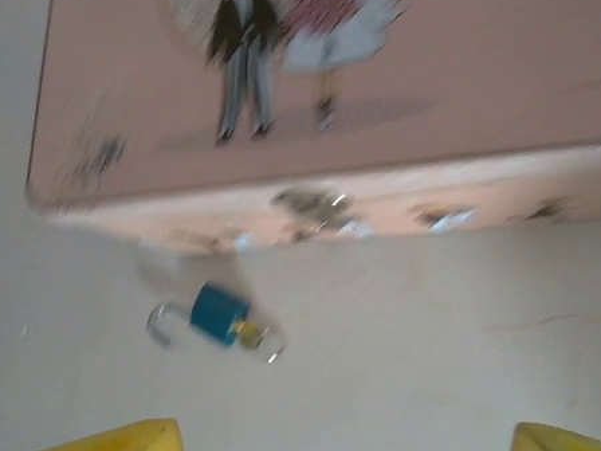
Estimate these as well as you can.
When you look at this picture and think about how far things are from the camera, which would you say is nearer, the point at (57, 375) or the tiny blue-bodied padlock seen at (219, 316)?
the tiny blue-bodied padlock seen at (219, 316)
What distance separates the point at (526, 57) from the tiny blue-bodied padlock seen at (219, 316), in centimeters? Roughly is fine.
about 18 cm
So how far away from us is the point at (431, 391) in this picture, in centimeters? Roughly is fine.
about 22 cm
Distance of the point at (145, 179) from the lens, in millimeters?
about 201 mm
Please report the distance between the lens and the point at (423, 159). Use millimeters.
about 160 mm
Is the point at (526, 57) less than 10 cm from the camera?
no
